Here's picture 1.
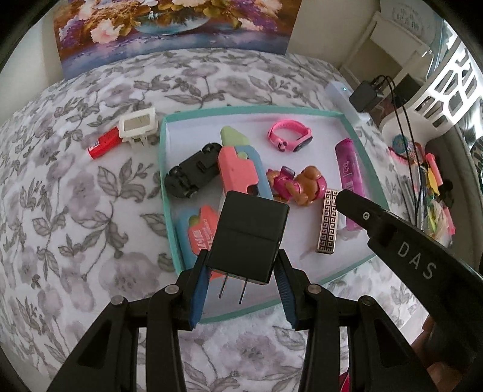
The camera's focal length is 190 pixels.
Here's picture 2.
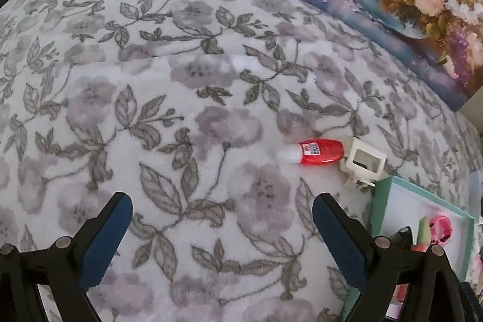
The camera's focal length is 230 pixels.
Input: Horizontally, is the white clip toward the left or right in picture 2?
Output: right
